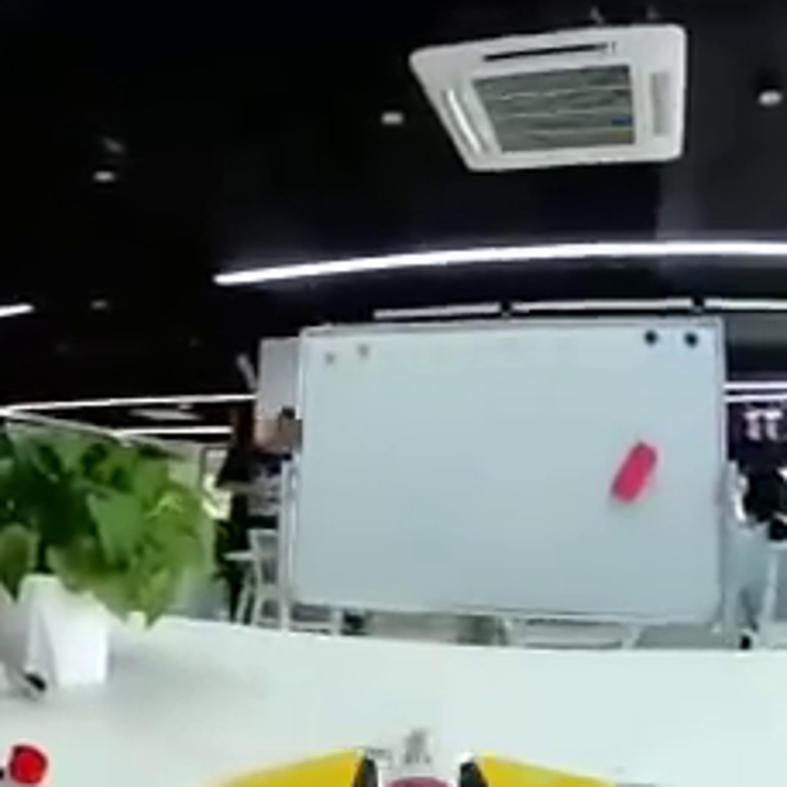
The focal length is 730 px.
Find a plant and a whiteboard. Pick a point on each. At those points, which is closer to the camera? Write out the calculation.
Plant: pixel (97, 513), depth ~ 69.8 cm
Whiteboard: pixel (462, 445), depth ~ 146.8 cm
Compare the depths: 69.8 < 146.8
Closer: plant
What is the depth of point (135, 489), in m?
0.805
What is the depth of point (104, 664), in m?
0.800
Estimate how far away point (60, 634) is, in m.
0.730
